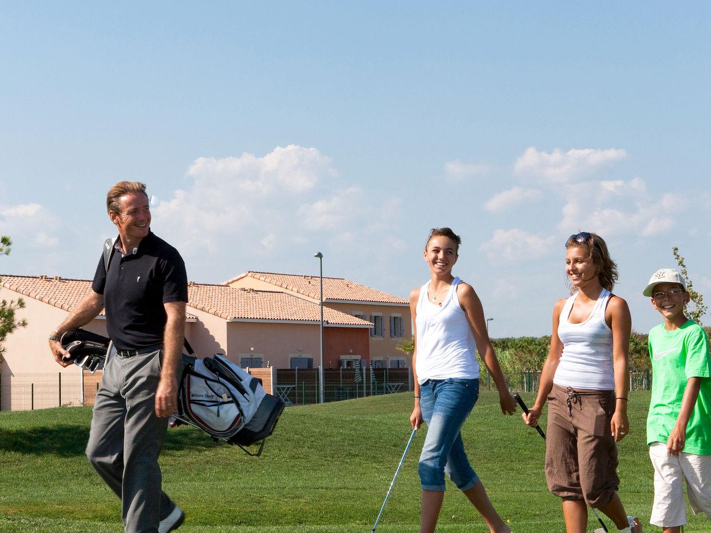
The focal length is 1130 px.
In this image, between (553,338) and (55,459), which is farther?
(55,459)

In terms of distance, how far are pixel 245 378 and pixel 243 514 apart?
702 centimetres

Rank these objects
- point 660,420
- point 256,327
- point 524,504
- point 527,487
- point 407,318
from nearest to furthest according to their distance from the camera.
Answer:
1. point 660,420
2. point 524,504
3. point 527,487
4. point 256,327
5. point 407,318

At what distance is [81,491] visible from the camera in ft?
57.3

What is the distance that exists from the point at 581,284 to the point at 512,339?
47396 millimetres

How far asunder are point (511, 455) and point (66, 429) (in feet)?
31.6

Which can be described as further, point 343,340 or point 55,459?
point 343,340

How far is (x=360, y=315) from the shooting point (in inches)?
2811

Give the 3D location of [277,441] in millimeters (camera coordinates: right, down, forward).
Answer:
(-1676, 3766, 24131)

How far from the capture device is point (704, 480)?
6.85 meters

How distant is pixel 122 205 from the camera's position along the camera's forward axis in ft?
22.6

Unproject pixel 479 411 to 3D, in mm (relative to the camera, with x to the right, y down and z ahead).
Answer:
(3458, 4042, 31399)

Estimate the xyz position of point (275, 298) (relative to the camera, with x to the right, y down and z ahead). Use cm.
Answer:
(-479, 193, 6742)

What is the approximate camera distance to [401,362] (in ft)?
233

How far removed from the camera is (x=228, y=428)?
6980mm

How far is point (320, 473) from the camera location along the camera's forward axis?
21251 mm

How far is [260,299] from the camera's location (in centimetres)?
6601

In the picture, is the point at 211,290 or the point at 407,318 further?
the point at 407,318

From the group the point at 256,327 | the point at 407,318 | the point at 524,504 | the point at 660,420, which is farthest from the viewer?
the point at 407,318

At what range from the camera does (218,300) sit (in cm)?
6226

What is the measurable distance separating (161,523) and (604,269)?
320 centimetres

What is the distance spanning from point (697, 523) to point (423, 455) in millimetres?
4404

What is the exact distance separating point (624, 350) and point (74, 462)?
16.6m
